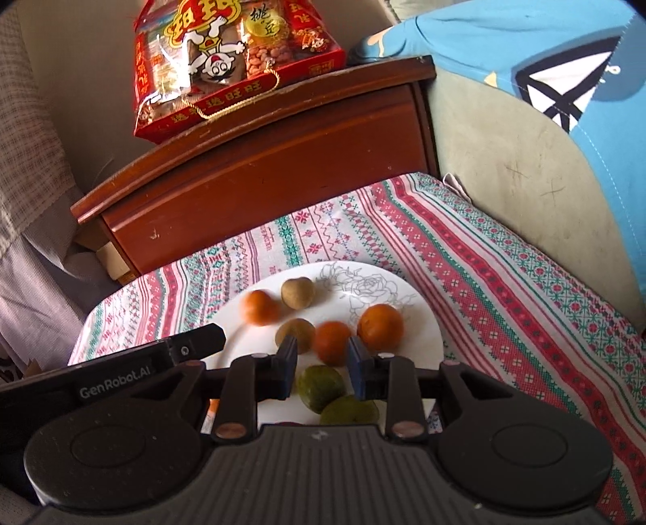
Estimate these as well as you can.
When you look at this photo, can you tell me which of the two, the white plate located at column 408, row 291 or the spot at pixel column 525, row 350, is positioned farther away from the camera that took it? Format: JSON Answer: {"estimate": "white plate located at column 408, row 291"}
When you look at this photo, can you tell me which of the two, the spot at pixel column 164, row 91 or the blurred orange located at column 259, row 308, is positioned farther away from the camera that took it? Format: JSON Answer: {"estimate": "spot at pixel column 164, row 91"}
When you look at this photo, can you tell me which of the two, the spot at pixel column 297, row 437 or the brown fruit located at column 298, row 294, is positioned farther away from the camera that took it? Format: JSON Answer: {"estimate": "brown fruit located at column 298, row 294"}
